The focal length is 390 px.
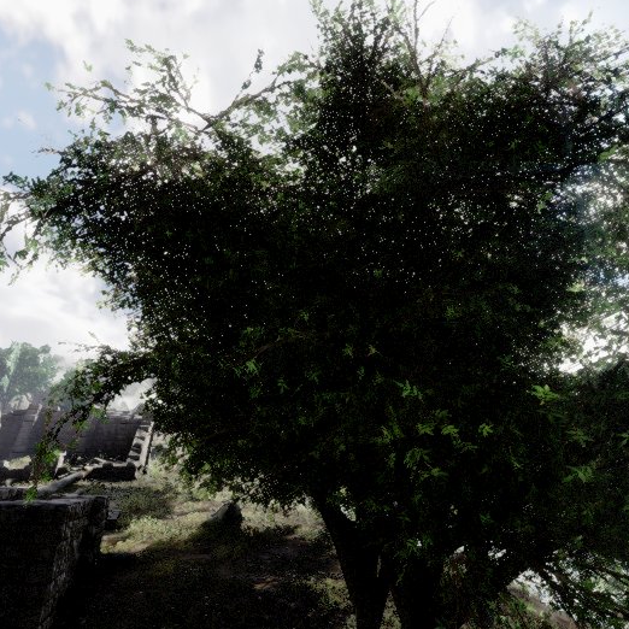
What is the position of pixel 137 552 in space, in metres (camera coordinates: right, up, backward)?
(-6.09, -8.13, -13.78)

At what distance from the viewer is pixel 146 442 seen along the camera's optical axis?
32551 mm

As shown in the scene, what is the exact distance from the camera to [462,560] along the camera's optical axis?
7.57ft

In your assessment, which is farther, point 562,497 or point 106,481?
point 106,481

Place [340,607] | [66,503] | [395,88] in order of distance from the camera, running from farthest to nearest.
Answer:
[340,607]
[66,503]
[395,88]

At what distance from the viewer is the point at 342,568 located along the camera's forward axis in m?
5.28

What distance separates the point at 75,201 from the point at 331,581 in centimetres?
1263

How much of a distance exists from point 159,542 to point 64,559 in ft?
20.6

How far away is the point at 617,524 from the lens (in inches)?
127

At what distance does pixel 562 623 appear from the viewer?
35.3ft

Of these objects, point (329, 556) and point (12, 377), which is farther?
point (12, 377)

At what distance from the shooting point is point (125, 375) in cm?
416

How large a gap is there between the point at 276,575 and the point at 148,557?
15.5 ft

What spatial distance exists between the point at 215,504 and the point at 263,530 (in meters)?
5.21

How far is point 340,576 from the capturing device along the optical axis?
1296cm

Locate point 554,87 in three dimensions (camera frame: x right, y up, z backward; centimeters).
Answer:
(167, 158, -260)

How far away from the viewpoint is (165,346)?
3676 millimetres

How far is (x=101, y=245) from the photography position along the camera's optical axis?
363 cm

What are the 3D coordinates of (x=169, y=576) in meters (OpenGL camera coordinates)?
(-4.29, -7.66, -11.86)

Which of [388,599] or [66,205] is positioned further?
[388,599]

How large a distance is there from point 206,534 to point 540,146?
654 inches

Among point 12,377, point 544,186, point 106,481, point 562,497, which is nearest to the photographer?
point 544,186

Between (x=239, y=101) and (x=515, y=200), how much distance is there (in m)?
2.15
